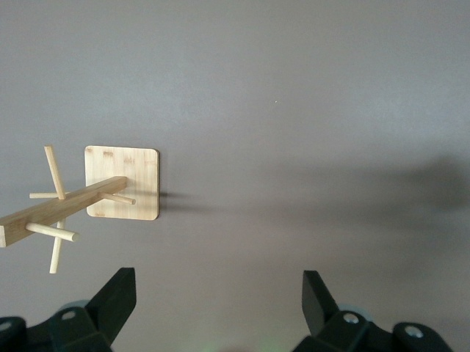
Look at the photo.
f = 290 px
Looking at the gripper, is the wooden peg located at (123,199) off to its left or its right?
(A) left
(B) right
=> A
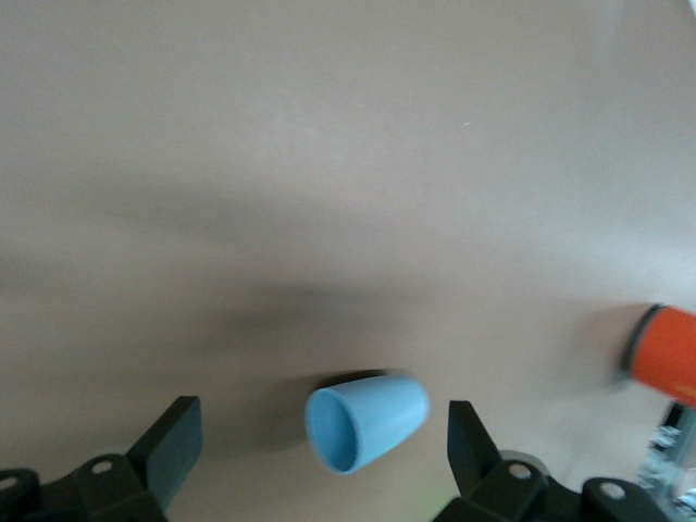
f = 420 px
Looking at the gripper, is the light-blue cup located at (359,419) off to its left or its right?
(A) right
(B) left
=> A
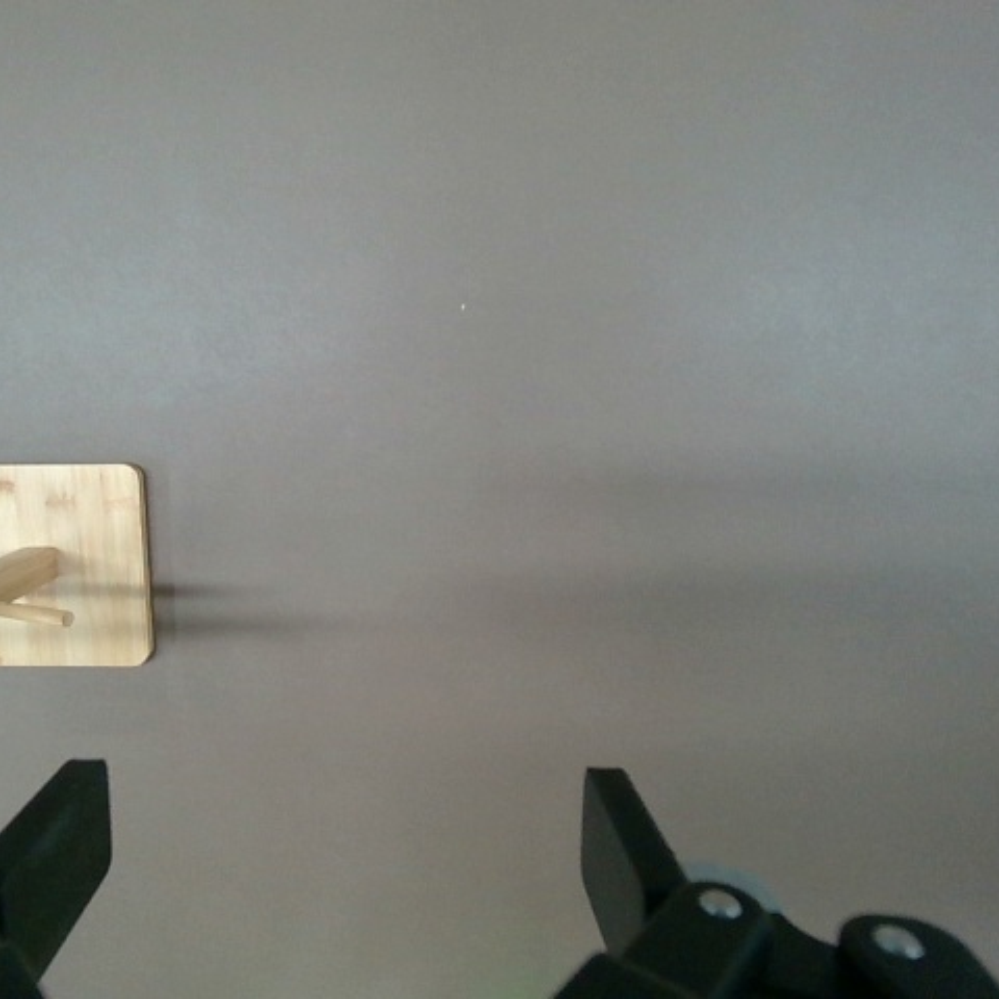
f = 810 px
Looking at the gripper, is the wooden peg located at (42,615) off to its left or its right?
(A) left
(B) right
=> A
